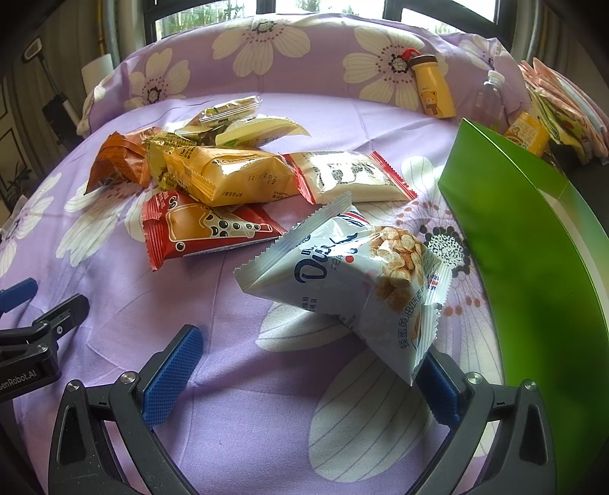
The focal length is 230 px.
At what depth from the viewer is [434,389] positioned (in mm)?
71

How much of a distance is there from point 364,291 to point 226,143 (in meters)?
0.148

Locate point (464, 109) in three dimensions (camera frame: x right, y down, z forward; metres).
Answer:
(0.338, -0.315, 0.329)

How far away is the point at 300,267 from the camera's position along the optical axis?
8.4 cm

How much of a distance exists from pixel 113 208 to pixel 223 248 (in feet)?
0.484

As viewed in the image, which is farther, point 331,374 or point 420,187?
point 420,187

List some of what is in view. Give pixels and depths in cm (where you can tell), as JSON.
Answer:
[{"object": "purple flowered cloth", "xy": [236, 419], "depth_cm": 7.9}, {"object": "green box", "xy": [533, 274]}, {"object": "white biscuit bag", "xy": [353, 274], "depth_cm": 7.9}, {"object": "red packet", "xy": [205, 228], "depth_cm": 11.2}]

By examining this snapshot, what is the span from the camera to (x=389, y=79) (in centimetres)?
35.3

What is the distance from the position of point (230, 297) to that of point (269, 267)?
39 mm

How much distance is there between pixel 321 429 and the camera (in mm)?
78

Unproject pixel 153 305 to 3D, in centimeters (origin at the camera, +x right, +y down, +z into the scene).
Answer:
(-8.4, 2.6, 11.1)

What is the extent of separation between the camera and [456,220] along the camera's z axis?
0.526 ft

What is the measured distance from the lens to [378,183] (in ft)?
0.533

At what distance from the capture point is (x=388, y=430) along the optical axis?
7.7 centimetres

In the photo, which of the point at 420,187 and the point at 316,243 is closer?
the point at 316,243

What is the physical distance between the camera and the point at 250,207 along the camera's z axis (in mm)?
145

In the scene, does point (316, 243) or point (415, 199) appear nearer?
point (316, 243)

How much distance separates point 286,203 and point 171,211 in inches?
3.14
